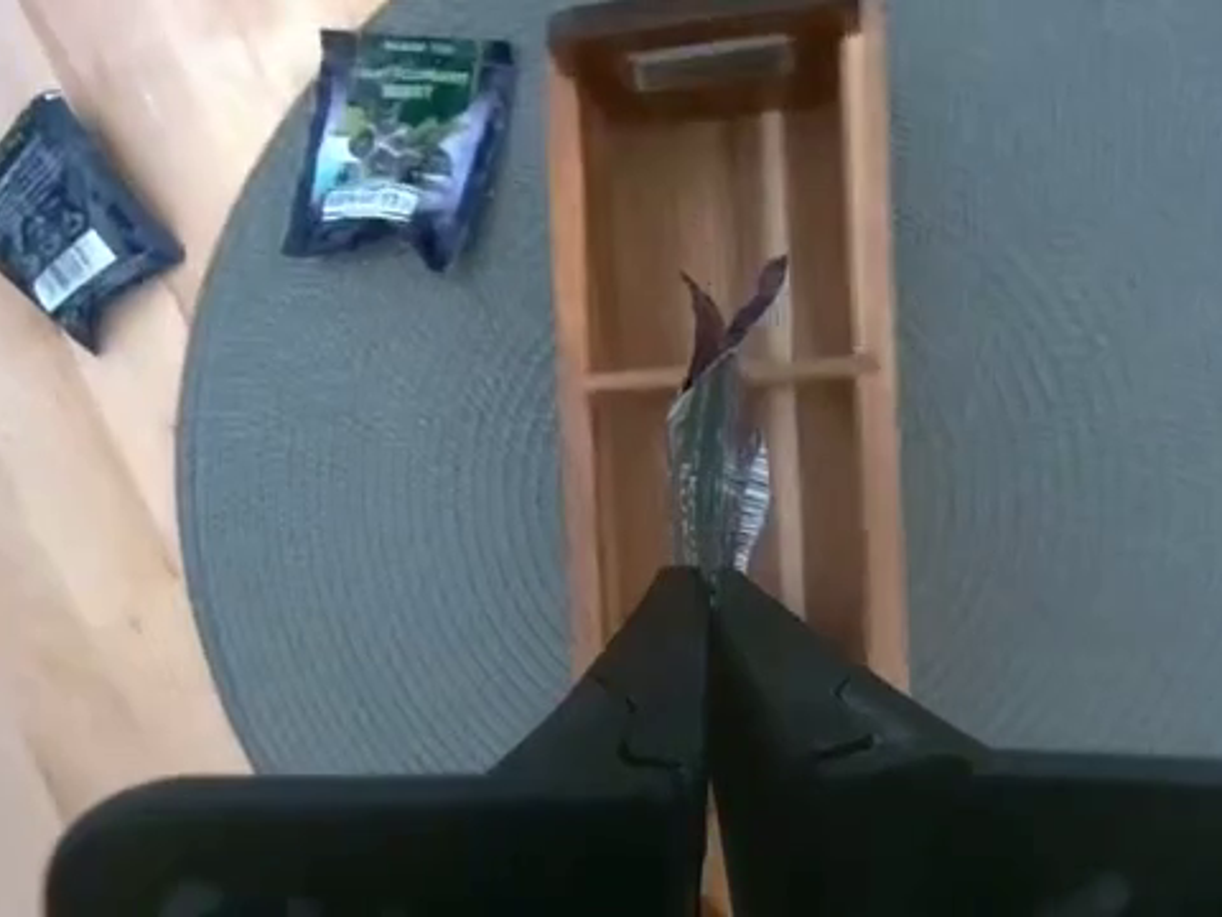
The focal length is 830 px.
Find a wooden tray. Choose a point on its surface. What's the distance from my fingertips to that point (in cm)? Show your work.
Where the fingertips would meet: at (699, 604), depth ≈ 10.9 cm
Wooden tray: at (719, 92), depth ≈ 21.6 cm
Ahead = object depth - fingertip depth = 21.6 - 10.9 = 10.7 cm
Right of the fingertips ≈ 1.6 cm
Down from the fingertips ≈ -11.6 cm
Straight-line distance = √(ahead² + right² + down²) = √(10.7² + 1.6² + (-11.6)²) = 15.9 cm
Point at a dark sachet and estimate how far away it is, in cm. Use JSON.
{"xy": [70, 233], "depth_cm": 27.5}
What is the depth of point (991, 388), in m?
0.23
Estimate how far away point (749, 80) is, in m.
0.21
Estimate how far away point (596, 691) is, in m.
0.07
